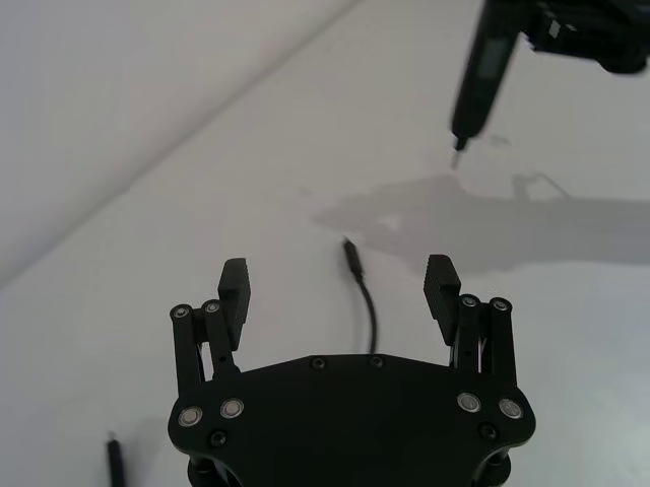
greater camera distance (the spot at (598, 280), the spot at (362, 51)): The spot at (362, 51)
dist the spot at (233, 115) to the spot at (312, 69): 14.3 centimetres
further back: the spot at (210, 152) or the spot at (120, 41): The spot at (210, 152)
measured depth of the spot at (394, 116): 45.0 centimetres
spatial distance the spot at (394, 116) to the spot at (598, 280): 26.7 centimetres
